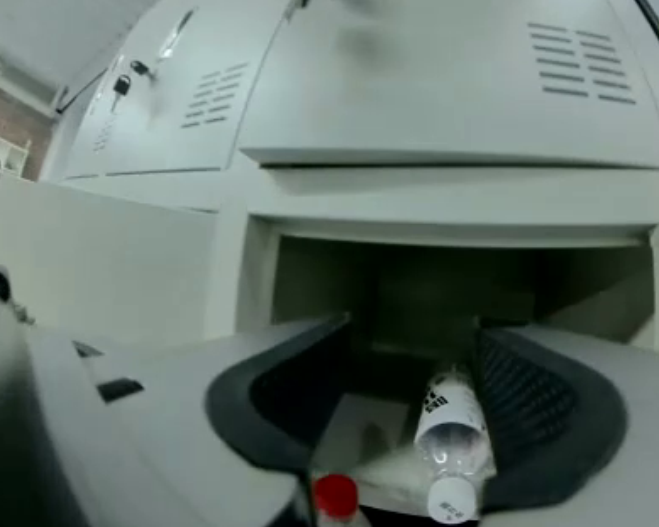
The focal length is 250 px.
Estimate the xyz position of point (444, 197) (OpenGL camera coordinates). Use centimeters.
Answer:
(5.5, 3.1, -11.3)

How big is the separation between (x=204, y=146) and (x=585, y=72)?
27.7 centimetres

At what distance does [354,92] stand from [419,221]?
0.257ft

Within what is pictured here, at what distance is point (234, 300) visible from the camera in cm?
17.0

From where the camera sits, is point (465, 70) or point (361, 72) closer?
point (465, 70)

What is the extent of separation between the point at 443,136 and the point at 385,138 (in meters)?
0.029

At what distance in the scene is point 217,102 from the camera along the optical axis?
197 mm

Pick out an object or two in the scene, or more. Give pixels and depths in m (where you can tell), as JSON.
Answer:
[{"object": "open locker", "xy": [443, 239], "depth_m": 0.129}, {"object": "clear bottle", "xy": [449, 434]}]

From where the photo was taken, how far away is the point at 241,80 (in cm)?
18.6

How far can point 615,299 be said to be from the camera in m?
0.148

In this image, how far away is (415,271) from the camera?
0.521 m

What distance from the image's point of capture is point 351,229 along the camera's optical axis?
148 millimetres

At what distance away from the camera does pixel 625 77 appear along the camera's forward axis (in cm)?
5.5

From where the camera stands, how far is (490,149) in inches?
3.67

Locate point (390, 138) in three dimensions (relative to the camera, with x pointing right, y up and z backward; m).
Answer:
(0.027, 0.060, -0.111)

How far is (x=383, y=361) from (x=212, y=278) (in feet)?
1.481

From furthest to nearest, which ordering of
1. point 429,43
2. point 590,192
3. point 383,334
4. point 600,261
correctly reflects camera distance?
point 383,334, point 600,261, point 429,43, point 590,192

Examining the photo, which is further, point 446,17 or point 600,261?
point 600,261
